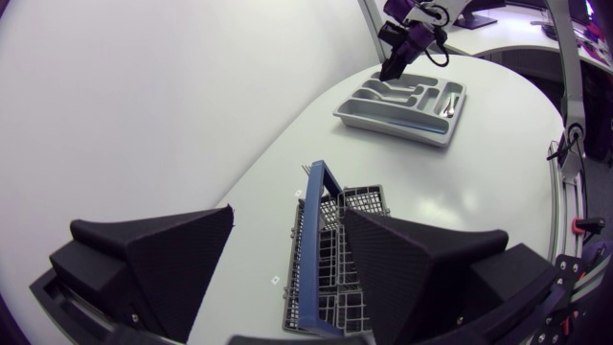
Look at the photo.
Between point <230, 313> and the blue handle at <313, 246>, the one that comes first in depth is the blue handle at <313, 246>.
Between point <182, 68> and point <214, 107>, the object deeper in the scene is point <214, 107>.
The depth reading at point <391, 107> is 565 mm.
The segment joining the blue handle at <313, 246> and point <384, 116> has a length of 523 mm.
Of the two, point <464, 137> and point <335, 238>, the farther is point <464, 137>.
